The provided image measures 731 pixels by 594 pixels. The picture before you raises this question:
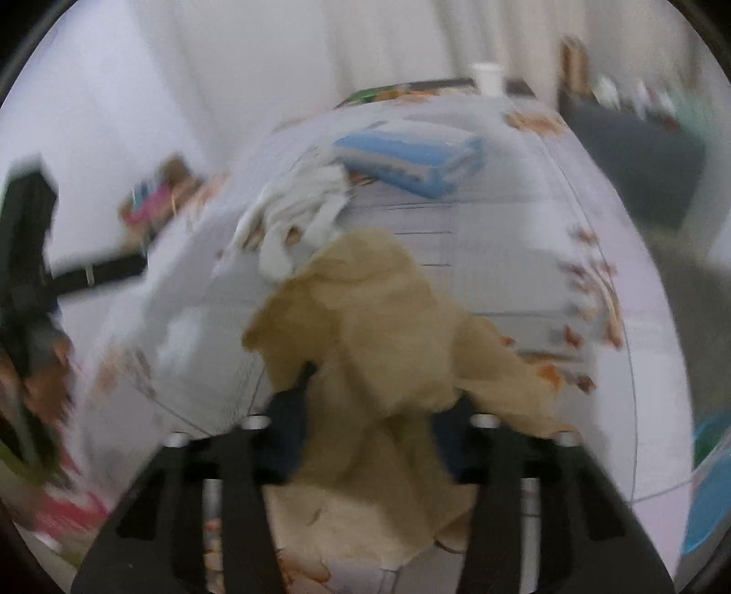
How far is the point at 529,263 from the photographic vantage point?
0.135 meters

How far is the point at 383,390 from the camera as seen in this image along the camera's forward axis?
0.280 ft

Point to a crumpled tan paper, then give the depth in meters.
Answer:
(379, 329), 0.096 meters

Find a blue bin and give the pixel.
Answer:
(708,479)

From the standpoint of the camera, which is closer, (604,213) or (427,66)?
(604,213)

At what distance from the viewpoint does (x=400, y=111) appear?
0.338 m

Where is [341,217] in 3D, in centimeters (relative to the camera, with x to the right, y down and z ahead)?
(-2.5, -6.5, 20.6)

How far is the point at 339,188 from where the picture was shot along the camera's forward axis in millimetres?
208

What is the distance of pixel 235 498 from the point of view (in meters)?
0.047

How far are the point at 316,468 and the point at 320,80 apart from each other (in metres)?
1.033

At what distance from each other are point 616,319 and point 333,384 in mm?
132

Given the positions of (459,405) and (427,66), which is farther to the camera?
(427,66)

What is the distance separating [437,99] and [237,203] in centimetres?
33.4

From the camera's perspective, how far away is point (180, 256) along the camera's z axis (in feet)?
0.842

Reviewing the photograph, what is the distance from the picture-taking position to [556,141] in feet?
0.672

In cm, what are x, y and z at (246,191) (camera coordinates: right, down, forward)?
(-15.4, -13.5, 29.7)

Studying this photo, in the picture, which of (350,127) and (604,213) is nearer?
(604,213)

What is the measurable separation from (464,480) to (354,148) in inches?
10.48

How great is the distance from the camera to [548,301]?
118mm
